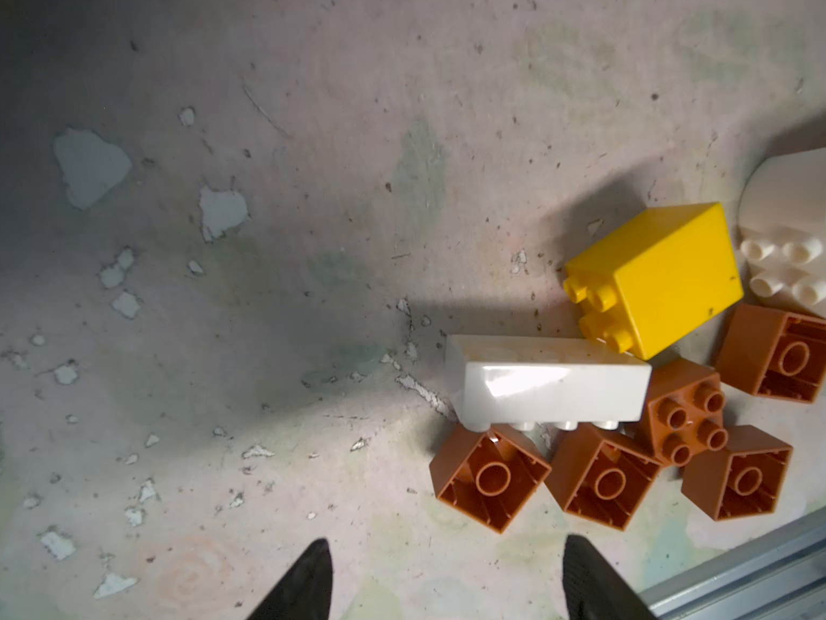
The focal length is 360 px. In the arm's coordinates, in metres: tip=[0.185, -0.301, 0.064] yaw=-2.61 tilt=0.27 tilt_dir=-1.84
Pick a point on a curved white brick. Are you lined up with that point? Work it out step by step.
Curved white brick: at (803, 206)
Spot straight below the gripper: (416, 437)
Gap right in the picture ≈ 0.131 m
Gap up in the picture ≈ 0.083 m
Picture right, in the arm's axes = (cos(yaw), sin(yaw)) = (cos(-2.61), sin(-2.61)) = (-0.862, -0.507)
Picture up, in the arm's axes = (-sin(yaw), cos(yaw)) = (0.507, -0.862)
Move = gap right · picture right + gap up · picture up = 0.131 · (-0.862, -0.507) + 0.083 · (0.507, -0.862) = (-0.071, -0.138) m
Target = tip + move = (0.185, -0.301) + (-0.071, -0.138) = (0.114, -0.439) m
Length of the move = √((-0.071)² + (-0.138)²) = 0.155 m
Lined up (within 0.02 m)? 0.155 ≥ 0.02, so no
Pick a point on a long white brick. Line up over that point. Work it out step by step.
Long white brick: at (547, 384)
Spot straight below the gripper: (416, 437)
Gap right in the picture ≈ 0.038 m
Gap up in the picture ≈ 0.032 m
Picture right, in the arm's axes = (cos(yaw), sin(yaw)) = (cos(-2.61), sin(-2.61)) = (-0.862, -0.507)
Picture up, in the arm's axes = (-sin(yaw), cos(yaw)) = (0.507, -0.862)
Move = gap right · picture right + gap up · picture up = 0.038 · (-0.862, -0.507) + 0.032 · (0.507, -0.862) = (-0.017, -0.047) m
Target = tip + move = (0.185, -0.301) + (-0.017, -0.047) = (0.168, -0.348) m
Length of the move = √((-0.017)² + (-0.047)²) = 0.050 m
Already lined up (within 0.02 m)? 0.050 ≥ 0.02, so no
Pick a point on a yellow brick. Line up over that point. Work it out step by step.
Yellow brick: at (664, 278)
Spot straight below the gripper: (416, 437)
Gap right in the picture ≈ 0.074 m
Gap up in the picture ≈ 0.062 m
Picture right, in the arm's axes = (cos(yaw), sin(yaw)) = (cos(-2.61), sin(-2.61)) = (-0.862, -0.507)
Picture up, in the arm's axes = (-sin(yaw), cos(yaw)) = (0.507, -0.862)
Move = gap right · picture right + gap up · picture up = 0.074 · (-0.862, -0.507) + 0.062 · (0.507, -0.862) = (-0.032, -0.091) m
Target = tip + move = (0.185, -0.301) + (-0.032, -0.091) = (0.153, -0.392) m
Length of the move = √((-0.032)² + (-0.091)²) = 0.096 m
Already lined up (within 0.02 m)? 0.096 ≥ 0.02, so no
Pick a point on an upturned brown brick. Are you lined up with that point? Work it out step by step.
Upturned brown brick: at (488, 478)
Spot straight below the gripper: (416, 437)
Gap right in the picture ≈ 0.025 m
Gap up in the picture ≈ -0.009 m
Picture right, in the arm's axes = (cos(yaw), sin(yaw)) = (cos(-2.61), sin(-2.61)) = (-0.862, -0.507)
Picture up, in the arm's axes = (-sin(yaw), cos(yaw)) = (0.507, -0.862)
Move = gap right · picture right + gap up · picture up = 0.025 · (-0.862, -0.507) + (-0.009) · (0.507, -0.862) = (-0.026, -0.005) m
Target = tip + move = (0.185, -0.301) + (-0.026, -0.005) = (0.159, -0.306) m
Length of the move = √((-0.026)² + (-0.005)²) = 0.026 m
Lined up (within 0.02 m)? 0.026 ≥ 0.02, so no
